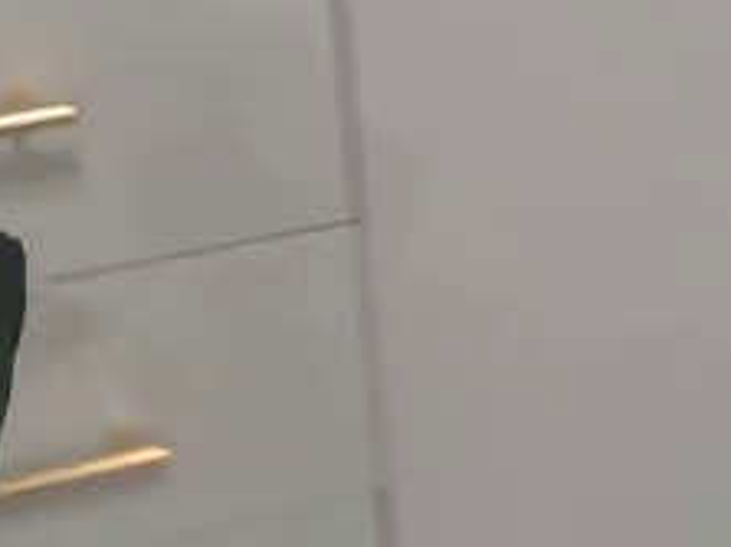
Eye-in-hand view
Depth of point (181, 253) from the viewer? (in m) 0.598 meters
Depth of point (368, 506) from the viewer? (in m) 0.789 meters
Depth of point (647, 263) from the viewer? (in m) 0.711 meters
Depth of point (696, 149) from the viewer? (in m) 0.661 meters
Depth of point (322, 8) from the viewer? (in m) 0.532 meters
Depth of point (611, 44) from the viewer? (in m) 0.593 meters
